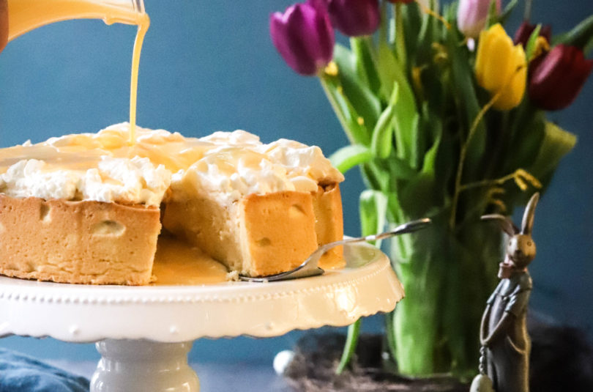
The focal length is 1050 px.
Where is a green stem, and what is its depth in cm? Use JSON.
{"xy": [463, 158], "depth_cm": 107.6}
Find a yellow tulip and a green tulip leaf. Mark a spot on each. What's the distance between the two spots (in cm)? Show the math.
Yellow tulip: at (501, 67), depth ≈ 102.7 cm
Green tulip leaf: at (467, 105), depth ≈ 106.4 cm
Offset in the image plane ≈ 4.3 cm
Depth offset = 106.4 - 102.7 = 3.7 cm
Distance = √(offset in the image plane² + depth offset²) = √(4.3² + 3.7²) = 5.7 cm
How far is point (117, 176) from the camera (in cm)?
81.2
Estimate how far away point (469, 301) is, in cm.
108.3
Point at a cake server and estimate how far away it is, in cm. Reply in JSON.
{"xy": [316, 254], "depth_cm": 81.0}
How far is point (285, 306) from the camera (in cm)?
75.7
